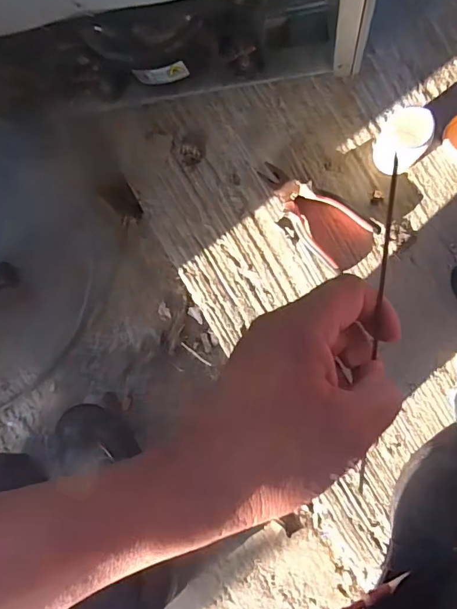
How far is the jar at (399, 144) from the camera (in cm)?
49.0
